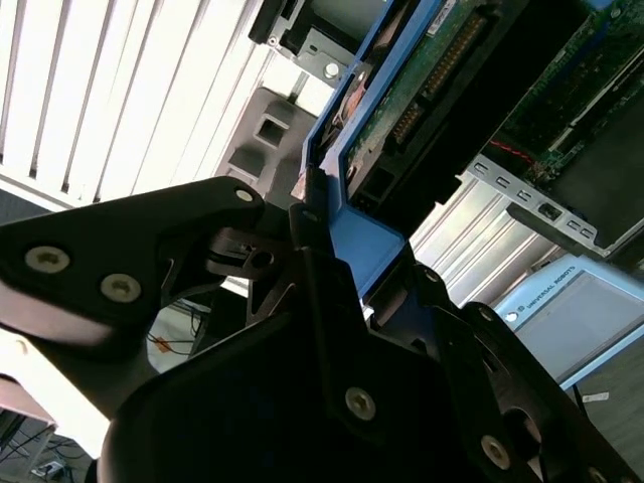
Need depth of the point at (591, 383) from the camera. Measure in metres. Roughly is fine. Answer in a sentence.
The distance from the camera to the point at (591, 383) is 1.92 m.
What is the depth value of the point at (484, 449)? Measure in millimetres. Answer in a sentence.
Relative to the camera, the point at (484, 449) sits at a depth of 70 mm.
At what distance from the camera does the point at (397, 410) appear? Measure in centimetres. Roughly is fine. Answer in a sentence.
The point at (397, 410) has a depth from the camera of 7 cm.
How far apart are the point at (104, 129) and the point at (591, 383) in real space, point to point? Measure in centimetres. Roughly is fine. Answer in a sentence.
The distance from the point at (104, 129) to the point at (591, 383) is 230 cm.
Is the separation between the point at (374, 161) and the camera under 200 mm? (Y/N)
Y
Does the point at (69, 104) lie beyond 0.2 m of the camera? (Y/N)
Y
